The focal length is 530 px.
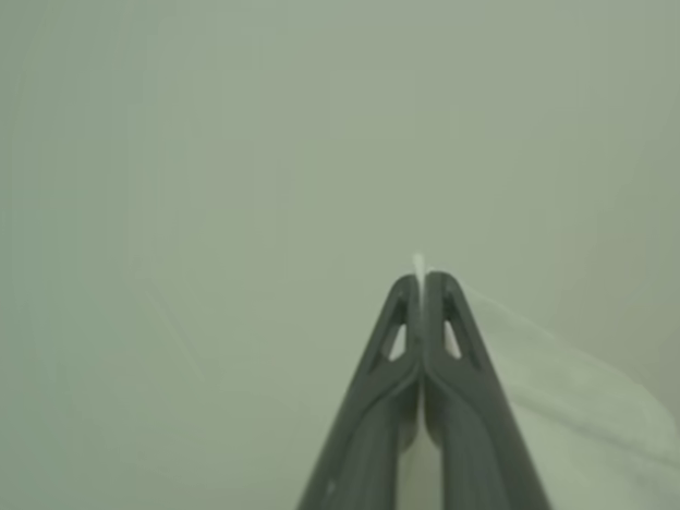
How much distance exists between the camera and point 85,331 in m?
0.354

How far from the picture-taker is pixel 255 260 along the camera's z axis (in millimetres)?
393

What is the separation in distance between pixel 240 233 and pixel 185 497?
178 millimetres

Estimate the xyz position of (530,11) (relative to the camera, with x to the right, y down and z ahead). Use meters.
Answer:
(0.160, -0.207, 0.431)

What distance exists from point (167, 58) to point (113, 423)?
0.820 feet

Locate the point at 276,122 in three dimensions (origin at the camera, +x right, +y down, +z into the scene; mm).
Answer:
(-46, -97, 398)

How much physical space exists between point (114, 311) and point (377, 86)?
0.809 ft

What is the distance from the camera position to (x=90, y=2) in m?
0.394

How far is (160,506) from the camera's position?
0.914 ft

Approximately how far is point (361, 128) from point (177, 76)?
135 mm

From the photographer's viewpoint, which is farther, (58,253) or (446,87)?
(446,87)

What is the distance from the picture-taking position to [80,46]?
0.391 m

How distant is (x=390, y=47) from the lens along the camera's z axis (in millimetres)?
410

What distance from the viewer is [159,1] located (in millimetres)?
398

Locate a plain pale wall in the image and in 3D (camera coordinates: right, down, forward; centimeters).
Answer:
(154, 77), at (-12.9, -12.4, 39.1)

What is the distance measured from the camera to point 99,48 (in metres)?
0.392
